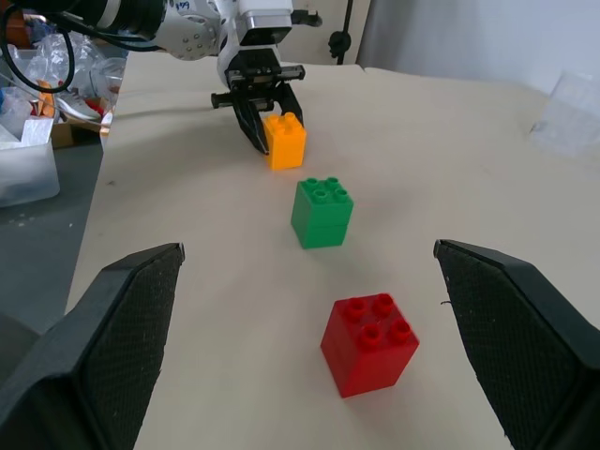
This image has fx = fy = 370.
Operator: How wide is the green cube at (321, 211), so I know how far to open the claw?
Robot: roughly 4.5 cm
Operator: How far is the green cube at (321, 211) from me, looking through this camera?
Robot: Its depth is about 24.8 cm.
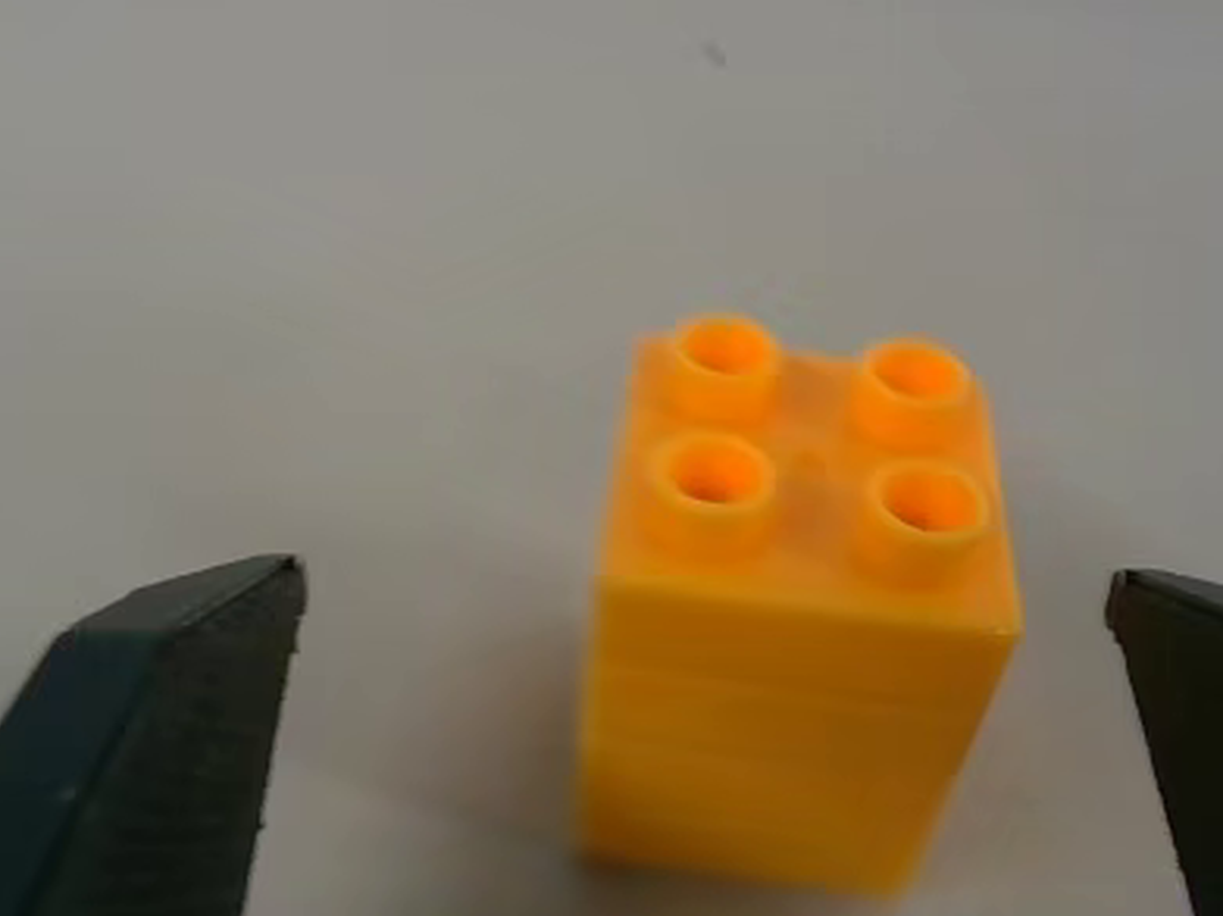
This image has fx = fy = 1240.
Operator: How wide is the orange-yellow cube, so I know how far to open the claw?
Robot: roughly 3.5 cm
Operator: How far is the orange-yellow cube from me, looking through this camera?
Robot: Its depth is about 10.0 cm.
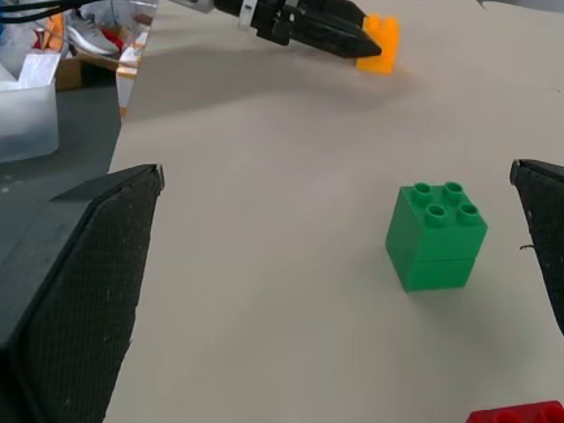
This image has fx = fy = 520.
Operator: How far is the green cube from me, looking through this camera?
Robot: Its depth is about 22.2 cm.
